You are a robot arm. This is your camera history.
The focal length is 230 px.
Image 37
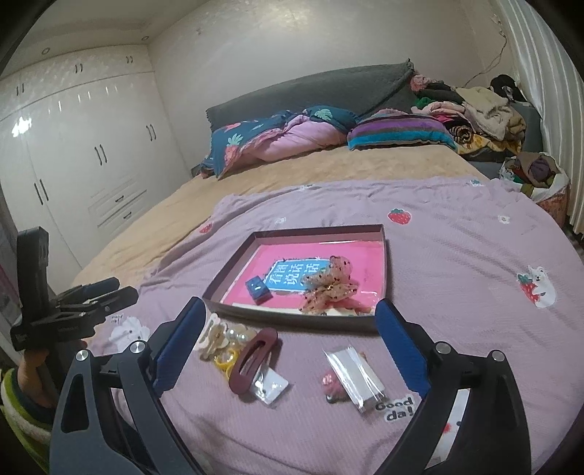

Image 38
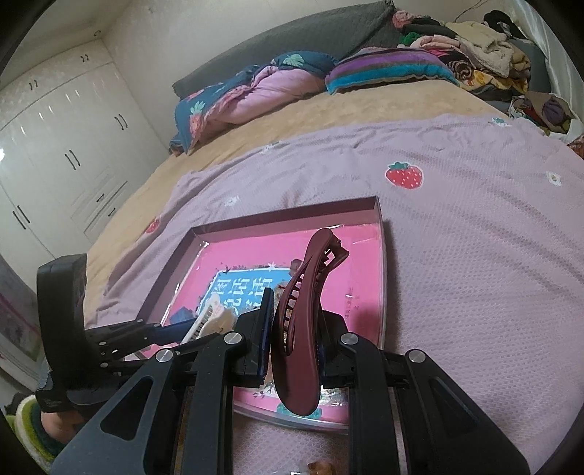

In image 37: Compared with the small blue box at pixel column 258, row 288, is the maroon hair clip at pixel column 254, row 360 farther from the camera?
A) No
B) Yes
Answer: A
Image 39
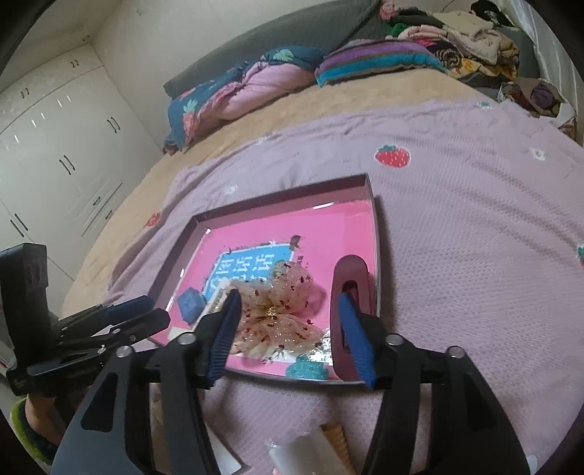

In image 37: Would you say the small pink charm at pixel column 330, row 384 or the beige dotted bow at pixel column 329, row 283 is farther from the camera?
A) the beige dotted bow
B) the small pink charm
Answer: A
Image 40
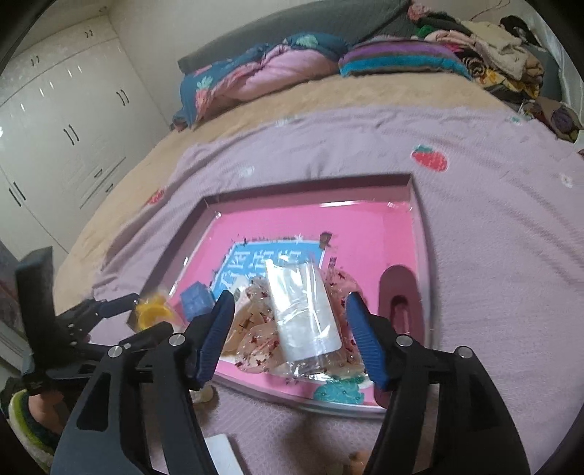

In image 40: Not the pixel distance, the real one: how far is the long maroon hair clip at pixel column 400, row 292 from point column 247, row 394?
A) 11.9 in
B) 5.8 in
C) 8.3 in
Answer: B
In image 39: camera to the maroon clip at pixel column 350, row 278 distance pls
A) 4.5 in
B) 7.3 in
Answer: B
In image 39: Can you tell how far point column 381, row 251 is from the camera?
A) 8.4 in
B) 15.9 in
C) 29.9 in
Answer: A
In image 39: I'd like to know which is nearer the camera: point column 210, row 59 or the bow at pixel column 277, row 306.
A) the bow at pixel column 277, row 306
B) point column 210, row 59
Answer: A
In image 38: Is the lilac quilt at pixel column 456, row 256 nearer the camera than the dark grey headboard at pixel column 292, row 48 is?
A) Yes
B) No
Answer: A
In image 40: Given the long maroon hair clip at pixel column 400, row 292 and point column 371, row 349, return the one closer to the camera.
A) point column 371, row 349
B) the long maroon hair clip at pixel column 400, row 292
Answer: A
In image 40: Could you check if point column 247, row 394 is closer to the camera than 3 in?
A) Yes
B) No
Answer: B
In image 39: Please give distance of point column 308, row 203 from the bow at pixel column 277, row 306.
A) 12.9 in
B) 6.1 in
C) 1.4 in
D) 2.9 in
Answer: B
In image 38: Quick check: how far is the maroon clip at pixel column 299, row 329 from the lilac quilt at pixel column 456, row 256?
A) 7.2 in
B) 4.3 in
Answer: A
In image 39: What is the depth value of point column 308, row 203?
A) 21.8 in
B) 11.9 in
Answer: B
